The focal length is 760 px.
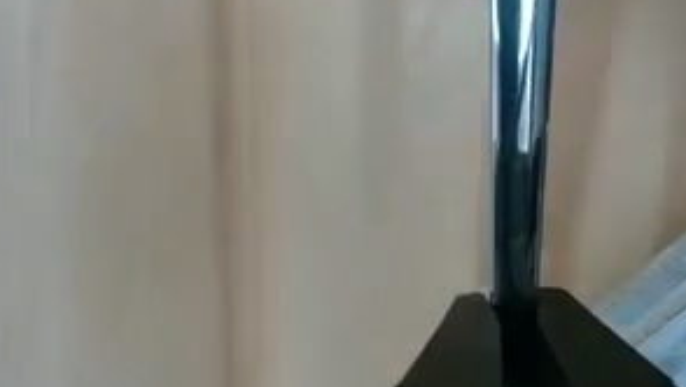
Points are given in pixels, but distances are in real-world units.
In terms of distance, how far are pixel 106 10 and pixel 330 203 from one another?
0.06 metres

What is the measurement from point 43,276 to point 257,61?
0.06m

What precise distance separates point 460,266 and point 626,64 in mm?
57

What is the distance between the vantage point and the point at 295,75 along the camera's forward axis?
0.15 meters

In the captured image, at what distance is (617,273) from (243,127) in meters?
0.09

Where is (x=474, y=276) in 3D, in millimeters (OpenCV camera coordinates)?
(29, 18, 165)

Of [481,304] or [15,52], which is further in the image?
[15,52]

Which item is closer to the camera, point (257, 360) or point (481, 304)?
point (481, 304)

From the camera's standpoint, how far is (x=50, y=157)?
0.16m

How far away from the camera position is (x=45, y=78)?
0.502ft

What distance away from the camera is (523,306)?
94mm

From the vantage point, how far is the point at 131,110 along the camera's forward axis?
155 mm

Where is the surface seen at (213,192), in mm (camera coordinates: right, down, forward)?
(-26, 0, 159)

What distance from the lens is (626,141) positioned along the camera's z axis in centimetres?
16.0

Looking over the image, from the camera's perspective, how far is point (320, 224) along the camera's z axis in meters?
0.16

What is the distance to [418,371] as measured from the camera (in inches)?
3.10

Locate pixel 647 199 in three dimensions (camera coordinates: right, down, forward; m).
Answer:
(0.068, 0.001, 0.163)

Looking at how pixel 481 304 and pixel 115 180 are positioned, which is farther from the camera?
pixel 115 180

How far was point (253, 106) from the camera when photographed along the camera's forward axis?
155mm

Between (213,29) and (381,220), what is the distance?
5.1 cm

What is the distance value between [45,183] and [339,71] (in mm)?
62
